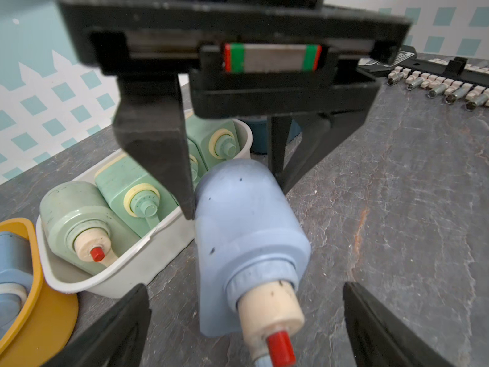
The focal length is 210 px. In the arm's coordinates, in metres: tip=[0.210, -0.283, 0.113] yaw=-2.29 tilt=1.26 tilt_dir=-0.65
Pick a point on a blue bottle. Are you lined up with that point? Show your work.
Blue bottle: at (242, 230)
Spot straight below the gripper: (243, 296)
Gap right in the image ≈ 0.006 m
Gap up in the image ≈ 0.014 m
Image right, in the arm's axes = (cos(yaw), sin(yaw)) = (cos(-2.29), sin(-2.29)) = (-0.659, -0.752)
Image up, in the arm's axes = (-sin(yaw), cos(yaw)) = (0.752, -0.659)
Move = gap right × image right + gap up × image up = 0.006 × (-0.659, -0.752) + 0.014 × (0.752, -0.659) = (0.007, -0.014) m
New position = tip + move = (0.210, -0.283) + (0.007, -0.014) = (0.217, -0.297) m
Distance to move = √(0.007² + (-0.014)²) = 0.016 m
Lined up (within 0.02 m)? 0.016 < 0.02, so yes
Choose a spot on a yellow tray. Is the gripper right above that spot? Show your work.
Yellow tray: at (53, 304)
Spot straight below the gripper: (243, 296)
Gap right in the image ≈ -0.183 m
Gap up in the image ≈ 0.025 m (measured parallel to the ground, though from here the point appears below the landing spot)
Image right, in the arm's axes = (cos(yaw), sin(yaw)) = (cos(-2.29), sin(-2.29)) = (-0.659, -0.752)
Image up, in the arm's axes = (-sin(yaw), cos(yaw)) = (0.752, -0.659)
Move = gap right × image right + gap up × image up = -0.183 × (-0.659, -0.752) + 0.025 × (0.752, -0.659) = (0.139, 0.121) m
New position = tip + move = (0.210, -0.283) + (0.139, 0.121) = (0.349, -0.162) m
Distance to move = √(0.139² + 0.121²) = 0.184 m
Lined up (within 0.02 m)? 0.184 ≥ 0.02, so no
